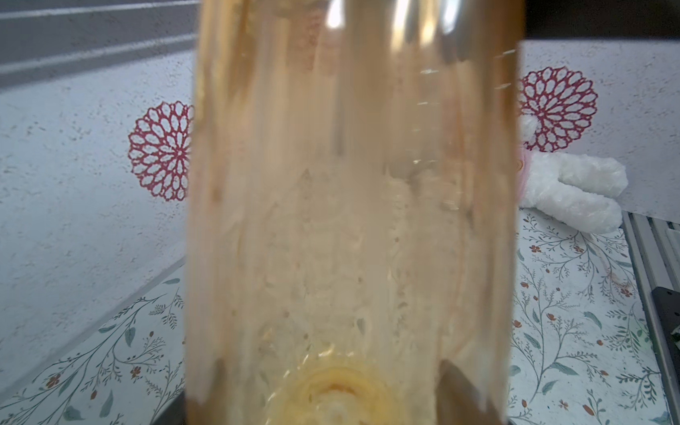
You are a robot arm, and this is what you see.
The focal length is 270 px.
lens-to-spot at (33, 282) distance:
0.353 m
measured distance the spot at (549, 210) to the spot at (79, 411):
0.812 m
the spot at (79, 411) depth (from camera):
0.322 m
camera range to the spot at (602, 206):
0.487 m
